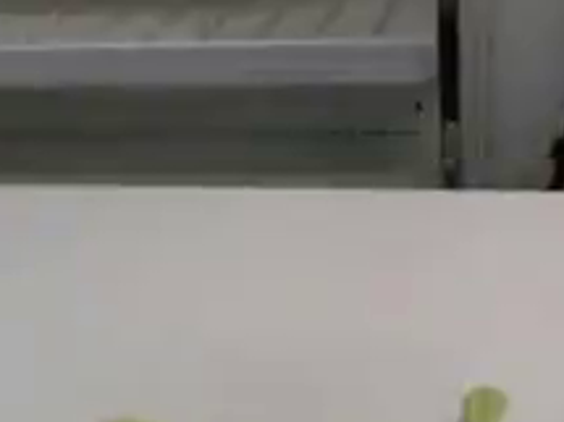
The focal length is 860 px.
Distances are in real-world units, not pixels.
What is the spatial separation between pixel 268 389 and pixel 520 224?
0.138 m

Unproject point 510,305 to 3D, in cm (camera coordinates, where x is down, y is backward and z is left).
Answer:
(3.5, -31.0, -8.5)

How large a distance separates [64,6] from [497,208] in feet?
2.584

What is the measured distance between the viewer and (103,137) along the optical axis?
130.9cm

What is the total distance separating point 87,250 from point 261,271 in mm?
80

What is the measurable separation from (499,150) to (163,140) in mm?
494

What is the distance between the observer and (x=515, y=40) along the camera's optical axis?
1.247m

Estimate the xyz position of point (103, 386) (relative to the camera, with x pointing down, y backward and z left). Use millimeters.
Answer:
(60, -304, 58)

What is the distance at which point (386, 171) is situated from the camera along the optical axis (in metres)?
1.222

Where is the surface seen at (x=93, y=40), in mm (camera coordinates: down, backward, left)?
(-166, -911, 178)

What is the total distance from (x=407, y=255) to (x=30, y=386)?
5.79 inches

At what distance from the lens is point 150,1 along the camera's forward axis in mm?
1047

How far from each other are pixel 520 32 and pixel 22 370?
3.513 ft

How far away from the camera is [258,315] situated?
326 mm

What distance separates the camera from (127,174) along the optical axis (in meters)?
1.329

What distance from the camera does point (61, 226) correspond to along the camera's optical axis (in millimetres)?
407

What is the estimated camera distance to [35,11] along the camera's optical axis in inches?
40.60

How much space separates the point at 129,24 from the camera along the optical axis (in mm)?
958
